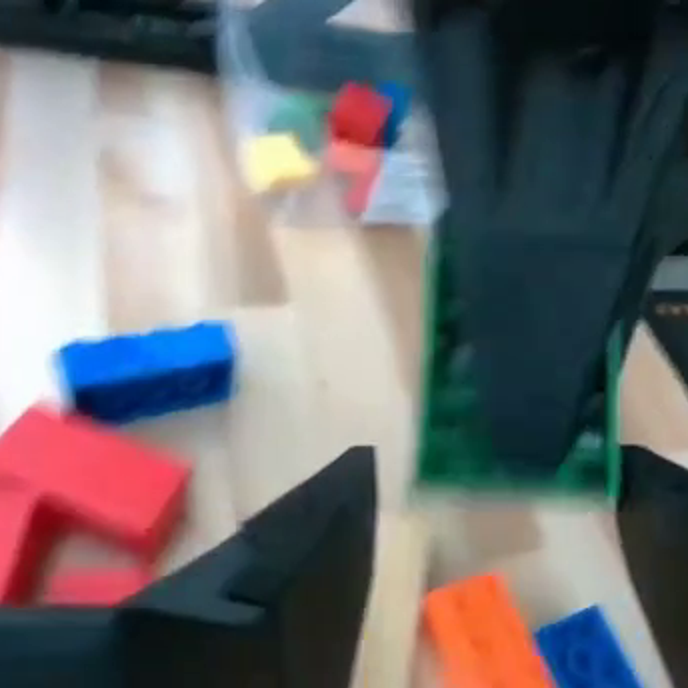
Prompt: Scanning the image like a line of English text, which would you come to first, the red block at (111, 481) or the orange block at (501, 687)?
A: the red block B: the orange block
Response: A

Prompt: Rotate the picture so its right edge becomes the top. Is the green block at (461, 467) now above or below the red block at (111, 481)?
A: below B: above
Response: B

